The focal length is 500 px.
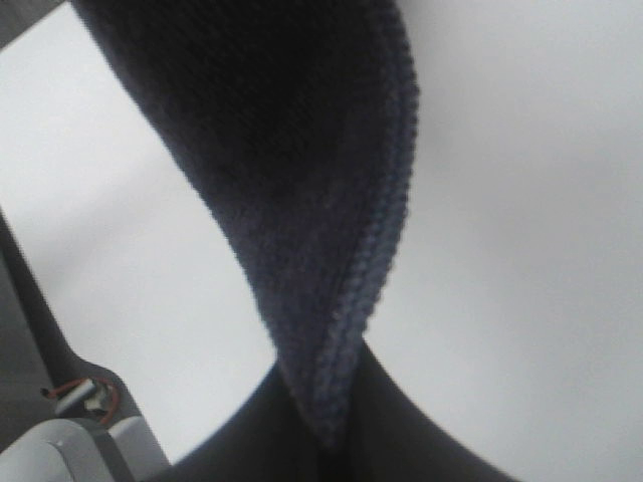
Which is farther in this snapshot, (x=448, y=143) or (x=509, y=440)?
(x=448, y=143)

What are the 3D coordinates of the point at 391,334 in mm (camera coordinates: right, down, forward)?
(50, 80, 364)

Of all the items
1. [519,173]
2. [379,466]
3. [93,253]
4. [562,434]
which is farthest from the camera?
[93,253]

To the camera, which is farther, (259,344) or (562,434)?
(259,344)

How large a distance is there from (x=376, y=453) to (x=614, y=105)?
401 millimetres

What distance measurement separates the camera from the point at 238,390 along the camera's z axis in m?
0.378

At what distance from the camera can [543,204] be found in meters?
0.371

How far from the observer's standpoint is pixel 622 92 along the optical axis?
15.17 inches

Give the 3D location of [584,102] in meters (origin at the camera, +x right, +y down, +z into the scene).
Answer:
(0.202, -0.093, 0.390)

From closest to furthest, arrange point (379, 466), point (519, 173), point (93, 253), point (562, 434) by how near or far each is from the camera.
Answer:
point (379, 466), point (562, 434), point (519, 173), point (93, 253)

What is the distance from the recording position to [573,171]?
1.227ft

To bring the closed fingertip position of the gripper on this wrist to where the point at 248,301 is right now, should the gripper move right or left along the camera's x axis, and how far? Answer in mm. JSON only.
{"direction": "left", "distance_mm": 59}

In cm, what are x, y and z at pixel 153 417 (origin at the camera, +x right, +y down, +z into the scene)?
(-12.9, 14.8, 38.8)

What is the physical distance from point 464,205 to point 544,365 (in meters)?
0.125

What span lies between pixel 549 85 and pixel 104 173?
40.2 cm

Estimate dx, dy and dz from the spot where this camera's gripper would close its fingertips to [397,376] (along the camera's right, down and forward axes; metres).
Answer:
(0.053, 0.076, 0.233)

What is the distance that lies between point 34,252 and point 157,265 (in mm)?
132

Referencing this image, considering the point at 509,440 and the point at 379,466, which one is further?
the point at 509,440

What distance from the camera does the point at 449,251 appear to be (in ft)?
1.231

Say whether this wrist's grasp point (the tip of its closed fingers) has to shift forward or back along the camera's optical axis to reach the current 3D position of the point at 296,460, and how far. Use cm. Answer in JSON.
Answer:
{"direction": "back", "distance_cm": 5.6}

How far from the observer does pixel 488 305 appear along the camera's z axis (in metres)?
0.355

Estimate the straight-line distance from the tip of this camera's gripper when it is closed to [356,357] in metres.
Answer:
0.027

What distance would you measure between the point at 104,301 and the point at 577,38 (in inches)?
17.67

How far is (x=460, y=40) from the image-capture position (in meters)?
0.440

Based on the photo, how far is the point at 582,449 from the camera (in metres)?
0.315

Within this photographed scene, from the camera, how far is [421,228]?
1.270ft

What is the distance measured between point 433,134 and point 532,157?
0.078m
